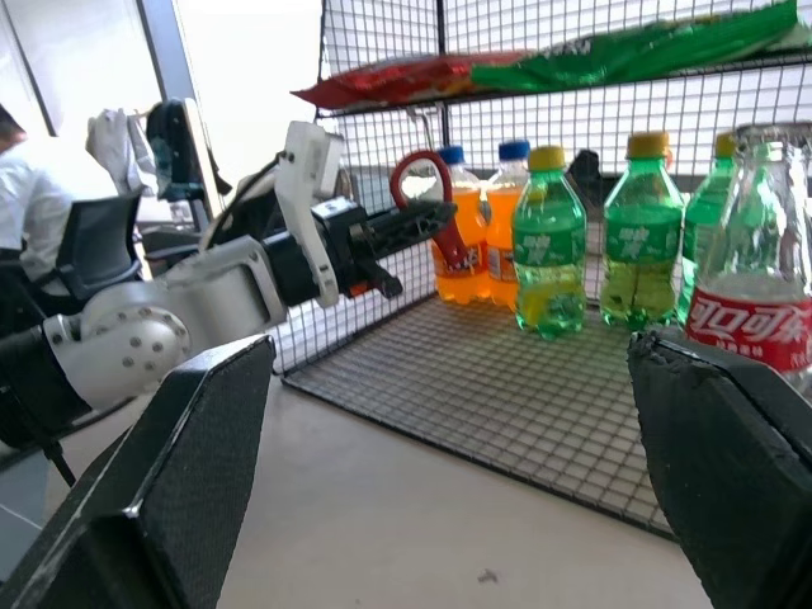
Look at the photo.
<question>Compute the position of the red handle relative to the camera in meters. Axis convention: x right, y down, z forward.</question>
<answer>(0.054, -0.049, 0.501)</answer>
<question>Can you work out the 3D position of the bottle relative to the camera? Please use x right, y down, z forward and give the numbers in meters.</question>
<answer>(0.121, -0.071, 0.400)</answer>
